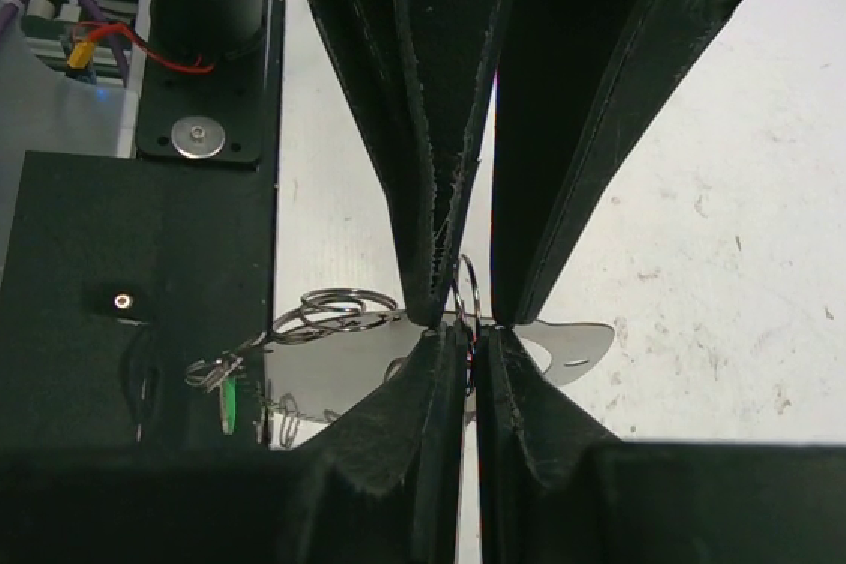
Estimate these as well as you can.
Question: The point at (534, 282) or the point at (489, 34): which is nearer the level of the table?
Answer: point at (534, 282)

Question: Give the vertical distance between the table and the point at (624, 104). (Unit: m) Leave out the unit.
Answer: 0.29

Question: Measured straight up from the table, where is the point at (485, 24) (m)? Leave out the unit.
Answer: 0.30

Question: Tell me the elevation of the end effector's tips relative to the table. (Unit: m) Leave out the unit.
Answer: 0.23

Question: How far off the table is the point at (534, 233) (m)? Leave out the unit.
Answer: 0.26

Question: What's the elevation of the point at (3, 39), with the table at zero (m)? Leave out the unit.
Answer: 0.00

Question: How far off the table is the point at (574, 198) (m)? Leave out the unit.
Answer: 0.28

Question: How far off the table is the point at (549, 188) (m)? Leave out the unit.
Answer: 0.27

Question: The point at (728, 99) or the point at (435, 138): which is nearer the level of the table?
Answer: point at (728, 99)

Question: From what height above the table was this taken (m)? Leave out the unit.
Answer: 0.37

